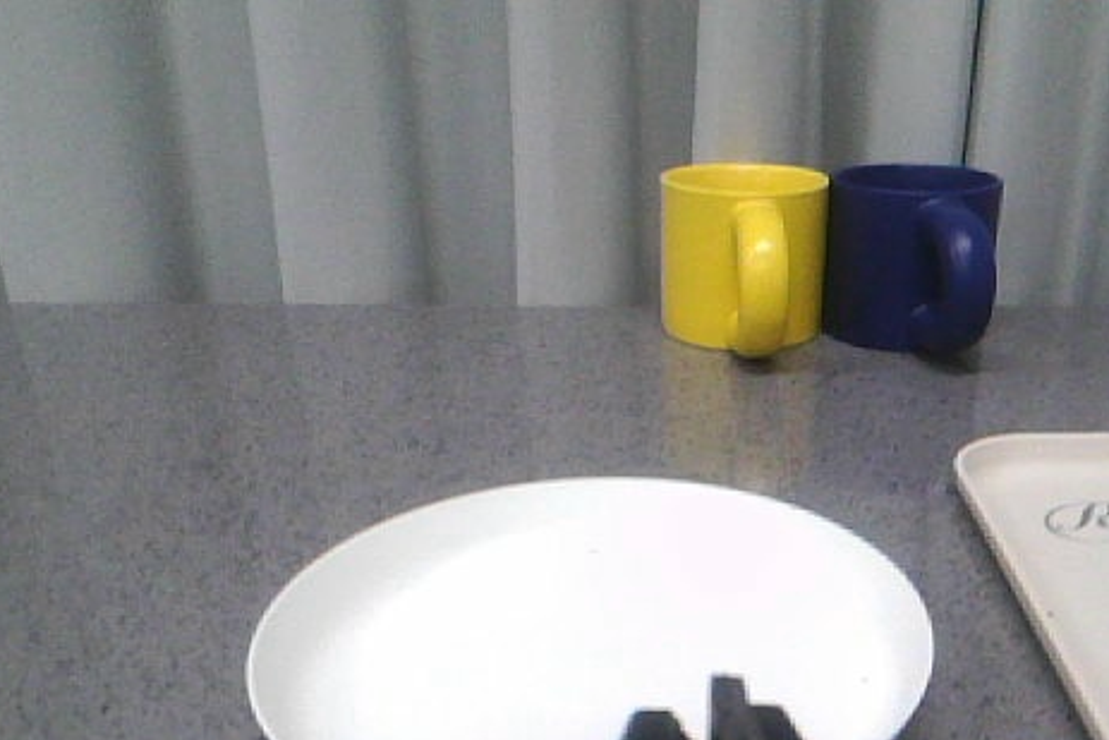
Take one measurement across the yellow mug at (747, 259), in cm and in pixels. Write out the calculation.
Real size ≈ 8.3 cm
Opposite edges: (662, 259), (822, 259)
Size in the image = 822 - 662 = 160 px
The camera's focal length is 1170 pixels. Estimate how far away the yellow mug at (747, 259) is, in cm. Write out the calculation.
Depth = focal length · real size / size in the image = 1170 · 8.3 / 160 = 60.7 cm
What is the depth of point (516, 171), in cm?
65.5
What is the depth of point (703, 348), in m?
0.614
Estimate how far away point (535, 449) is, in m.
0.493
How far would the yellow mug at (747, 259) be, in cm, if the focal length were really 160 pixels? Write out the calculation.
Depth = focal length · real size / size in the image = 160 · 8.3 / 160 = 8.3 cm
